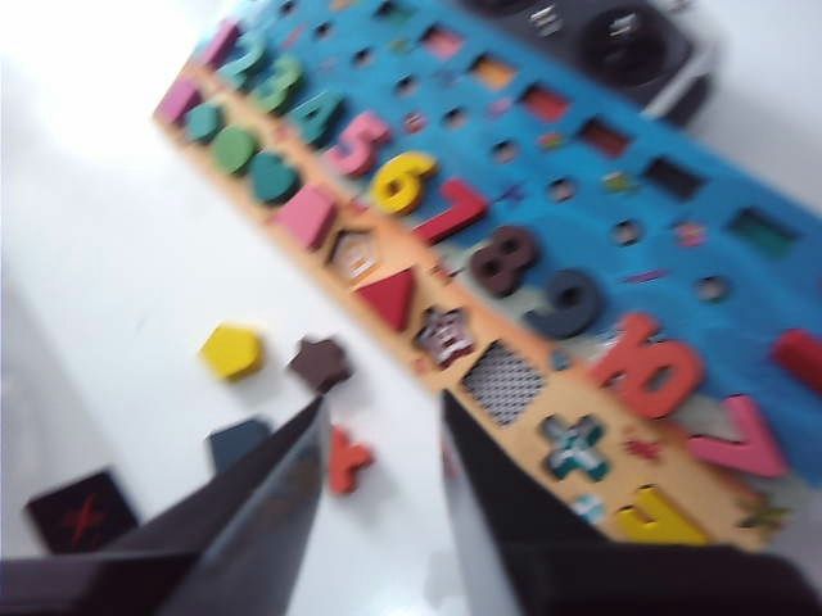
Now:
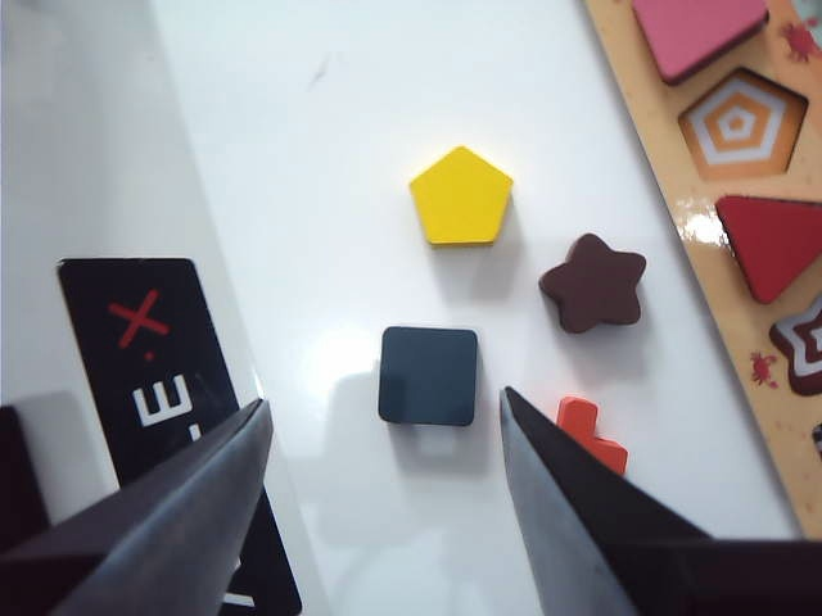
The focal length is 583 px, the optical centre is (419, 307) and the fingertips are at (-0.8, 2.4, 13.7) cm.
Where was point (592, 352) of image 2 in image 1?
[340, 400]
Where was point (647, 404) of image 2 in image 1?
[380, 416]
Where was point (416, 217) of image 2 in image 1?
[212, 367]
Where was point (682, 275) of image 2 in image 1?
[364, 338]
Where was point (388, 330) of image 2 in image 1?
[206, 439]
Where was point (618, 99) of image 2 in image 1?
[296, 268]
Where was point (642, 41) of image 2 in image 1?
[296, 236]
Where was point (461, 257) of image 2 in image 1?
[248, 379]
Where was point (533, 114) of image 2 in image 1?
[260, 292]
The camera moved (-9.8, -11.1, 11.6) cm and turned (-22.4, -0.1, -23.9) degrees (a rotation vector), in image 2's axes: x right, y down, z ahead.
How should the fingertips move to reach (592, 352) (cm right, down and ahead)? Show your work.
Match in image 1: (340, 400)
Lens distortion: small
Without the rotation = (340, 400) rotated by (22.4, 0.1, 23.9) degrees = (356, 134)
Shift in x = 356 - 592 = -236 px
Pixels from centre = 356 - 419 = -63 px
Depth = (focal length * move right - pixels from centre * move ahead) / shift = (583 * (-9.8) - (-63) * 11.6) / (-236) = (-5713.4 - (-730.8)) / (-236) = -4982.6 / (-236) = 21.1 cm
Right of the camera = (x - centre x) * depth / focal length = (592 - 419) * 21.1 / 583 = 6.3 cm
Down from the camera = (y - centre y) * depth / focal length = (352 - 307) * 21.1 / 583 = 1.6 cm
From the fingertips = (right, down, depth) - fingertips = (6.3, 1.6, 21.1) - (-0.8, 2.4, 13.7) = (7.1, -0.8, 7.4) cm
Between the fingers? no
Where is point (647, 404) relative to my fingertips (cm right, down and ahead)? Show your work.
Match in image 1: (380, 416)
Lens distortion: small
Without the rotation = (380, 416) rotated by (22.4, 0.1, 23.9) degrees = (387, 166)
Shift in x = 387 - 647 = -260 px
Pixels from centre = 387 - 419 = -32 px
Depth = (focal length * move right - pixels from centre * move ahead) / shift = (583 * (-9.8) - (-32) * 11.6) / (-260) = (-5713.4 - (-371.2)) / (-260) = -5342.2 / (-260) = 20.5 cm
Right of the camera = (x - centre x) * depth / focal length = (647 - 419) * 20.5 / 583 = 8.0 cm
Down from the camera = (y - centre y) * depth / focal length = (404 - 307) * 20.5 / 583 = 3.4 cm
From the fingertips = (right, down, depth) - fingertips = (8.0, 3.4, 20.5) - (-0.8, 2.4, 13.7) = (8.8, 1.0, 6.8) cm
Between the fingers? no
